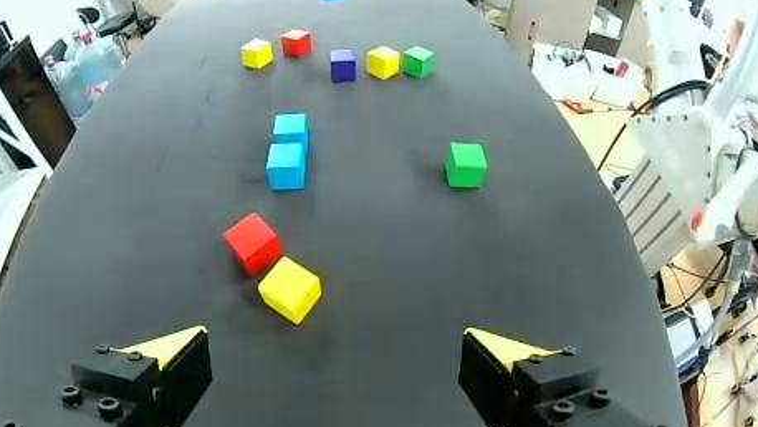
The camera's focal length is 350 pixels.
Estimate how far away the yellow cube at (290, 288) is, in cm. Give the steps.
Actual span ≈ 3.4 cm
Opposite edges: (275, 309), (305, 269)
Span in pixels = sqrt((305 - 275)^2 + (309 - 269)^2) = 50 px
Distance from the camera = focal length * actual span / span in pixels = 350 * 3.4 / 50 = 23.8 cm
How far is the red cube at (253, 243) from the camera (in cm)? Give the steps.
Actual span ≈ 3.2 cm
Opposite edges: (237, 255), (272, 231)
Span in pixels = sqrt((272 - 237)^2 + (255 - 231)^2) = 42 px
Distance from the camera = focal length * actual span / span in pixels = 350 * 3.2 / 42 = 26.7 cm
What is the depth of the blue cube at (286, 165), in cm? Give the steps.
Actual span ≈ 4.2 cm
Opposite edges: (286, 143), (286, 189)
Span in pixels = 189 - 143 = 46 px
Distance from the camera = focal length * actual span / span in pixels = 350 * 4.2 / 46 = 32.0 cm
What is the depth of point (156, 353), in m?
0.083
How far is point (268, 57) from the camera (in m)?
0.458
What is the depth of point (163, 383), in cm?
7.3
